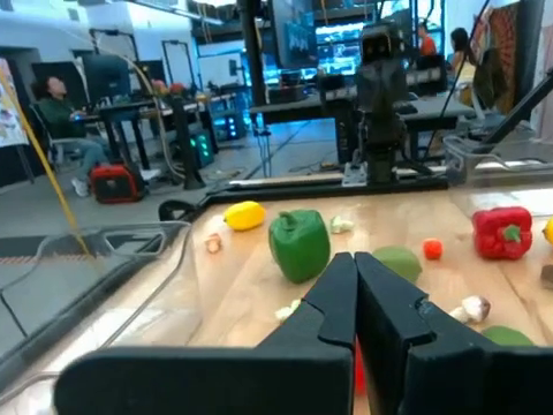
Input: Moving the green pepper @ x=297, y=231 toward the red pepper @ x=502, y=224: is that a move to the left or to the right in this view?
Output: Right.
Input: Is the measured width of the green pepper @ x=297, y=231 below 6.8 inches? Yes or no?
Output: Yes.
